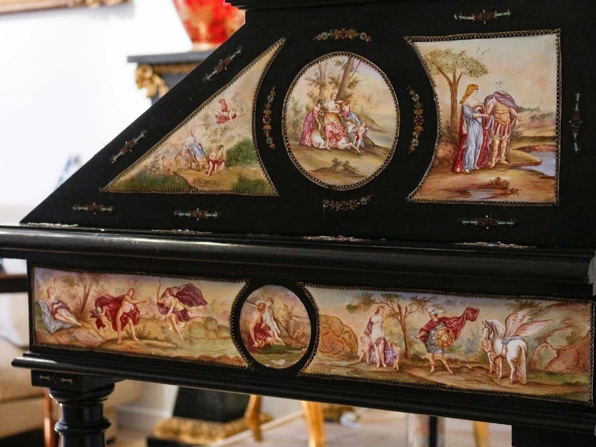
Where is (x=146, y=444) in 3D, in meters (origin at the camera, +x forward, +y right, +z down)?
(5.03, -0.82, 1.19)

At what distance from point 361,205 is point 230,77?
1.46 ft

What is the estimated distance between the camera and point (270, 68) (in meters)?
2.11

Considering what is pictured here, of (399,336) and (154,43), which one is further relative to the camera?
(154,43)

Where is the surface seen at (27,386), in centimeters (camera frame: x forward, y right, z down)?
(459, -133, 80)

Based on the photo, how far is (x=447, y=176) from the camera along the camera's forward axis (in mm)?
1921

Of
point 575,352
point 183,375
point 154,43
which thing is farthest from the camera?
point 154,43

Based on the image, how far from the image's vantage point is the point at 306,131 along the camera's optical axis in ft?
6.81

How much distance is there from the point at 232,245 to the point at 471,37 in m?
0.68

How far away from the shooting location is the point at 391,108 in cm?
198

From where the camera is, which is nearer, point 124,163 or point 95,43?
point 124,163

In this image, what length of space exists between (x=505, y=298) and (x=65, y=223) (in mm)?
1139

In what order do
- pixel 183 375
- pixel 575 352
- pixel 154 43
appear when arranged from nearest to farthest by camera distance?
pixel 575 352, pixel 183 375, pixel 154 43

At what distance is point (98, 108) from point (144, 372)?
3209 mm

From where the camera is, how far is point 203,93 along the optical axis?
2.19 metres

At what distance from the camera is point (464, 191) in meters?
1.90

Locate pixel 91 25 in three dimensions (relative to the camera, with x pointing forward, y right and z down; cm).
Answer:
(524, -116, -111)

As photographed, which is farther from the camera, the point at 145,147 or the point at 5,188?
the point at 5,188

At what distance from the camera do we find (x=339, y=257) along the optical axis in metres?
1.95

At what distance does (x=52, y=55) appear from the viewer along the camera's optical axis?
542cm

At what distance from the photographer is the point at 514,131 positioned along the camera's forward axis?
186 centimetres

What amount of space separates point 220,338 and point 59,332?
1.63 ft

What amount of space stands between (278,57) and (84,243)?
661mm
